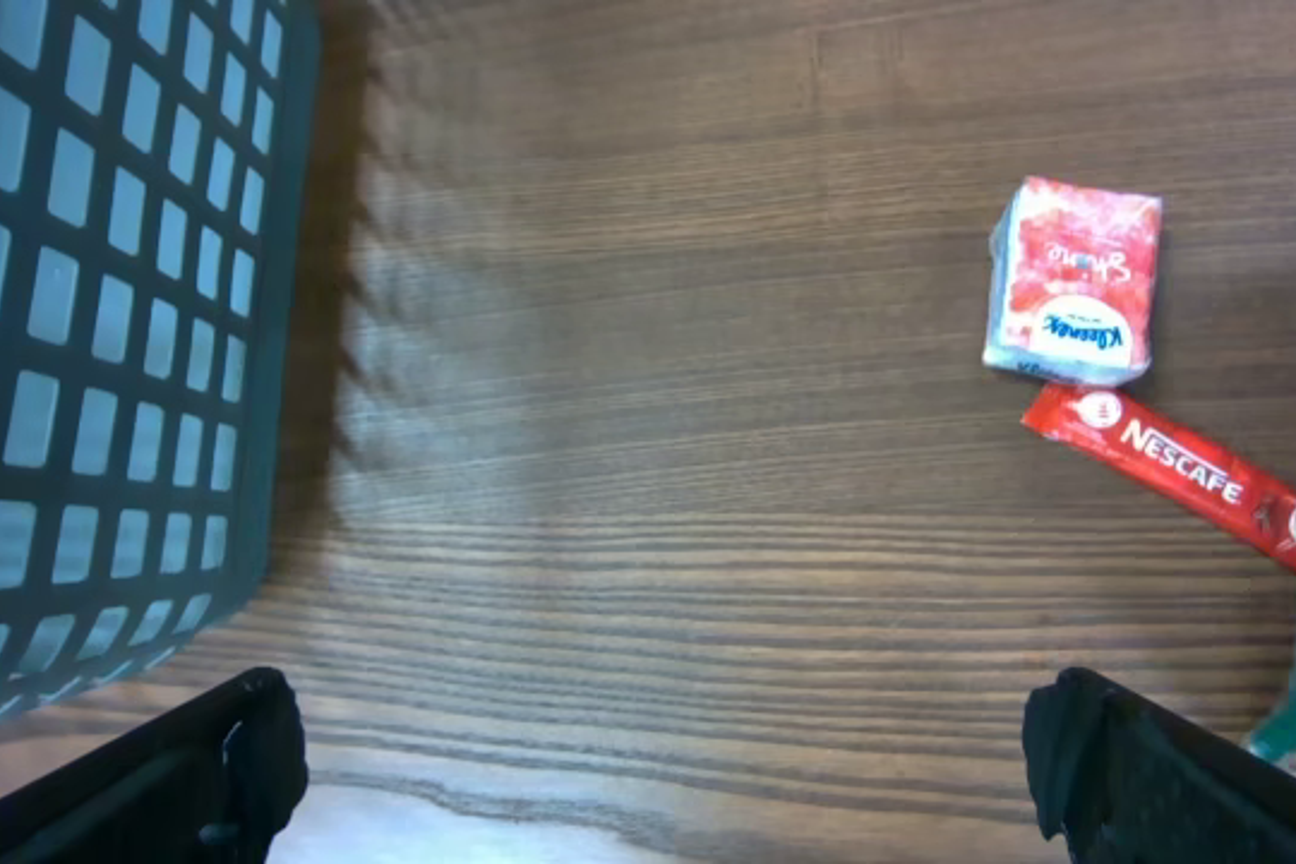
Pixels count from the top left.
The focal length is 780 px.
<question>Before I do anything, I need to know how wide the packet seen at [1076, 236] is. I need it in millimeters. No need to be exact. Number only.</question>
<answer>58</answer>
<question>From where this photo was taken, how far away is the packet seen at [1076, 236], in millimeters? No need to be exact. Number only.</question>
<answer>301</answer>
